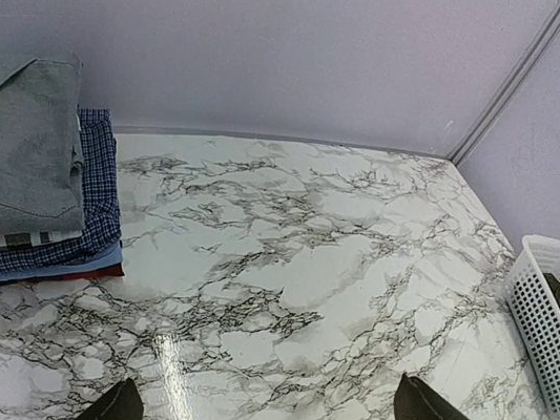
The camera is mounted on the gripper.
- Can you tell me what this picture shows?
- A white surface with dark marble-like veining stands against pale walls, with a stack of folded cloth items on the left, part of a white perforated basket on the right, and dark gripper tips at the bottom edge.
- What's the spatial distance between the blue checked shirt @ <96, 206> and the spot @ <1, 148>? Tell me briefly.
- They're about 4.4 in apart.
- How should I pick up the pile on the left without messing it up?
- Support it from underneath and keep it level
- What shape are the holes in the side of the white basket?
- Small and roundish
